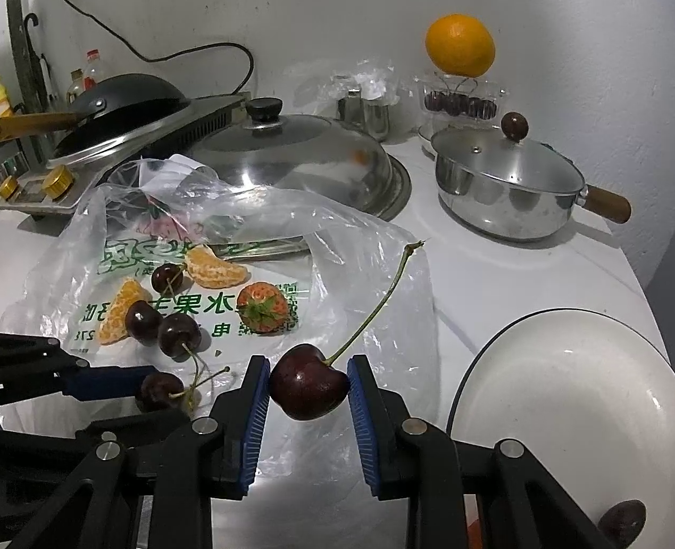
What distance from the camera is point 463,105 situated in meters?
0.375

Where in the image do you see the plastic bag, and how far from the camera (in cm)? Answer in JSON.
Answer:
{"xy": [366, 260], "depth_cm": 18.7}

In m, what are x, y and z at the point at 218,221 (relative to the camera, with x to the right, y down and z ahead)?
(-0.093, -0.042, 0.243)

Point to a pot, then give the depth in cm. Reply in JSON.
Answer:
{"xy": [506, 185], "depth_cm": 23.9}

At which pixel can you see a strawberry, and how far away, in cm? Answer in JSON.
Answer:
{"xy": [263, 308], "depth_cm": 19.2}

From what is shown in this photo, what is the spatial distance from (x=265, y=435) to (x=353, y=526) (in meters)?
0.067

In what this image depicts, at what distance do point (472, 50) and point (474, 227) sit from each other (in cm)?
23.1

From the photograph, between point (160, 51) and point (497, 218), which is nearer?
point (497, 218)

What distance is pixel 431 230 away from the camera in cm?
29.9

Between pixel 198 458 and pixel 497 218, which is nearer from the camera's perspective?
pixel 198 458

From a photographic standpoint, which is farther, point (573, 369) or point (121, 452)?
point (573, 369)

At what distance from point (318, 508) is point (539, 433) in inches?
4.80

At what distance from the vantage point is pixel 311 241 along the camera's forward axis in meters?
0.213

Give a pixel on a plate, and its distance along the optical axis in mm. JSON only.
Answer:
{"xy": [578, 388], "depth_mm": 155}

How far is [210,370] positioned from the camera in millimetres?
186

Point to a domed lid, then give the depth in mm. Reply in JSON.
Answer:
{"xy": [297, 163], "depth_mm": 301}

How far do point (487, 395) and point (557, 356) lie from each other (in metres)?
0.063

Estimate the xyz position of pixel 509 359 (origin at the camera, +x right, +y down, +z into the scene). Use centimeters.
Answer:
(9.8, 4.7, 16.4)

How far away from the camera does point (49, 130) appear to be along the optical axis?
0.298 meters

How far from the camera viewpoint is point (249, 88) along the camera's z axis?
57.9 centimetres

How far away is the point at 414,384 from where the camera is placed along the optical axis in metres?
0.131

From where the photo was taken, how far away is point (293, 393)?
11.0cm
